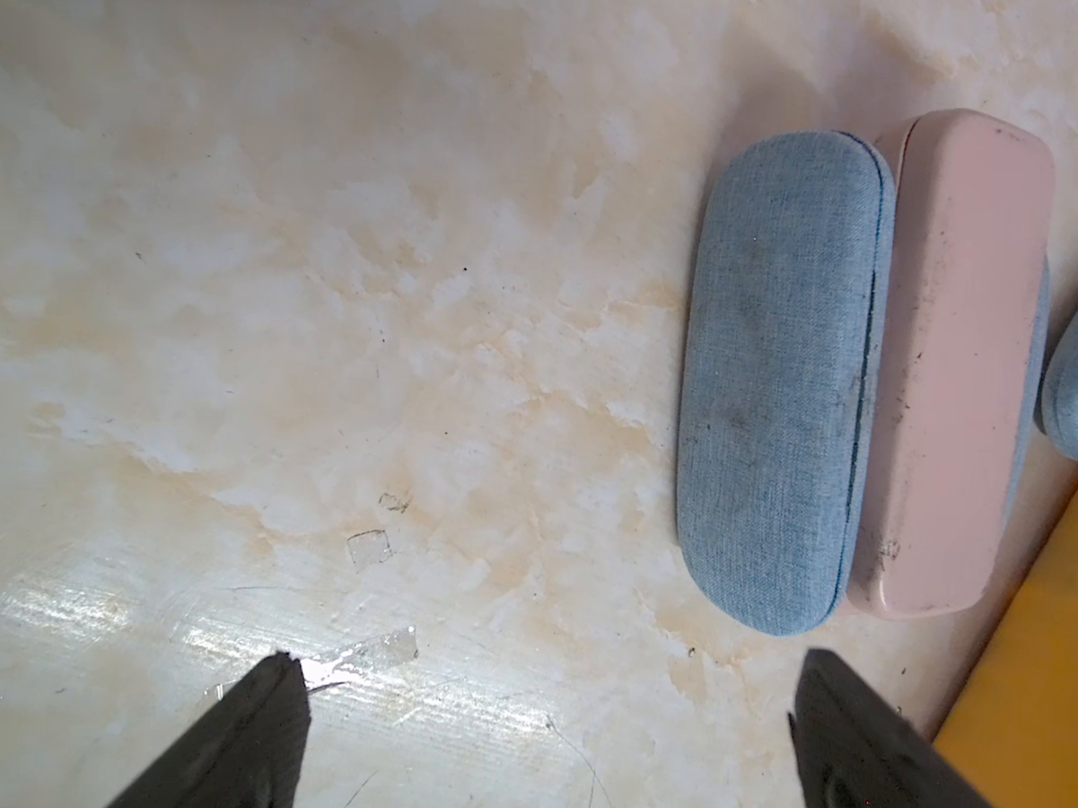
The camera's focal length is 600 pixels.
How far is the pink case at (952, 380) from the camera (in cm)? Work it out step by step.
Real size ~ 15.7 cm
Endpoints: (939, 614), (969, 110)
Apparent size = sqrt((969 - 939)**2 + (614 - 110)**2) = 505 px
Depth = focal length * real size / apparent size = 600 * 15.7 / 505 = 18.7 cm
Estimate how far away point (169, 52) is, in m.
0.15
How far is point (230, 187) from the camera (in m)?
0.16
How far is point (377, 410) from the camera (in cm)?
18.6
